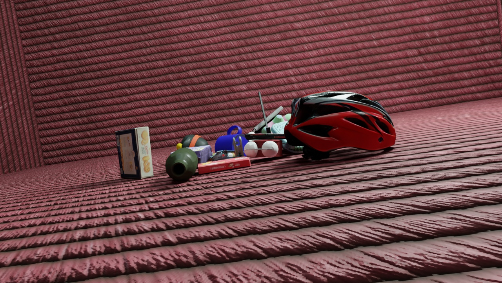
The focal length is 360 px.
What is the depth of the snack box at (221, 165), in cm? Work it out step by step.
Edges: (197, 169), (250, 160)
True size ≈ 13.9 cm
Size in the image = √((250 − 197)² + (169 − 160)²) = 54 px
Depth = focal length × true size ÷ size in the image = 360 × 13.9 ÷ 54 = 92.7 cm
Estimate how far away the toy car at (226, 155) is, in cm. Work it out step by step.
Edges: (211, 160), (242, 155)
True size ≈ 9.2 cm
Size in the image = √((242 − 211)² + (160 − 155)²) = 31 px
Depth = focal length × true size ÷ size in the image = 360 × 9.2 ÷ 31 = 106.8 cm
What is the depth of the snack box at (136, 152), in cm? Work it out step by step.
Edges: (131, 128), (138, 178)
True size ≈ 14.7 cm
Size in the image = √((138 − 131)² + (178 − 128)²) = 50 px
Depth = focal length × true size ÷ size in the image = 360 × 14.7 ÷ 50 = 105.8 cm
